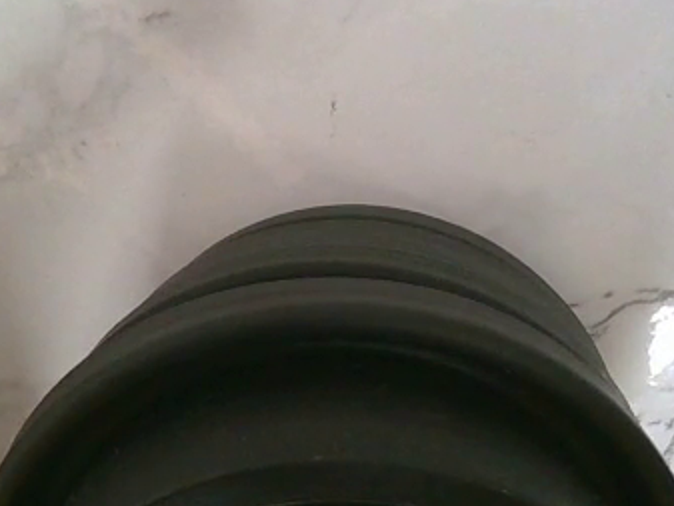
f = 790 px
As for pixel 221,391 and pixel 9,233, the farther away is pixel 9,233.
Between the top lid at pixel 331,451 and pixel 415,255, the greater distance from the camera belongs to pixel 415,255.
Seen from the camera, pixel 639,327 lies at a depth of one hundred thirty-seven millimetres.
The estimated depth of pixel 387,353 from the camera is eighty-four millimetres.
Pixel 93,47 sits one hundred forty-three millimetres from the camera.
